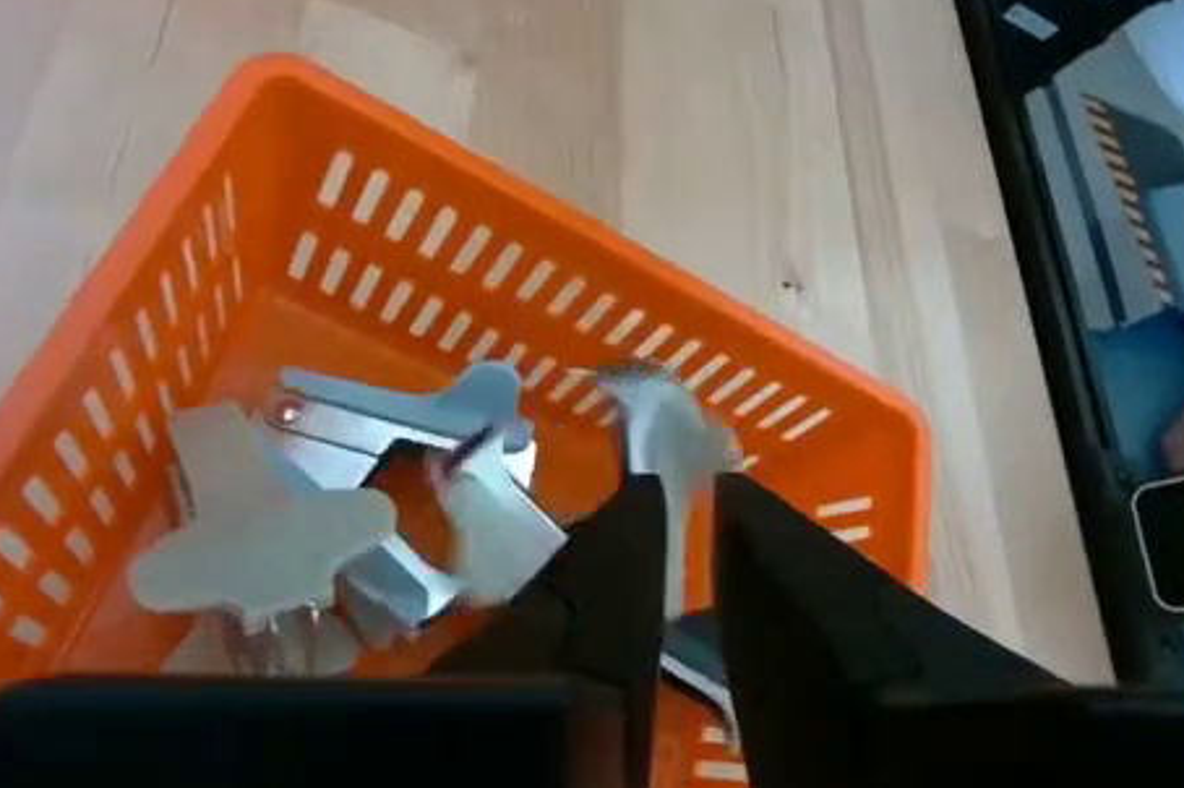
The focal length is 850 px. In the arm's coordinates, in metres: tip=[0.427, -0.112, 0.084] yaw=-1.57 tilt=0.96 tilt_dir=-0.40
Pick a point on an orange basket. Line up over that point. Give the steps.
Orange basket: pixel (76, 536)
Going straight down, the gripper lands at: (449, 631)
Error right in the picture: about -0.069 m
Error up in the picture: about 0.002 m
Picture right, in the arm's axes = (cos(yaw), sin(yaw)) = (cos(-1.57), sin(-1.57)) = (0.001, -1.000)
Picture up, in the arm's axes = (-sin(yaw), cos(yaw)) = (1.000, 0.001)
Move = error right * picture right + error up * picture up = -0.069 * (0.001, -1.000) + 0.002 * (1.000, 0.001) = (0.002, 0.069) m
Target = tip + move = (0.427, -0.112) + (0.002, 0.069) = (0.429, -0.043) m
Distance to move = sqrt(0.002^2 + 0.069^2) = 0.069 m
Lined up to begin with (within 0.02 m)? 0.069 >= 0.02, so no
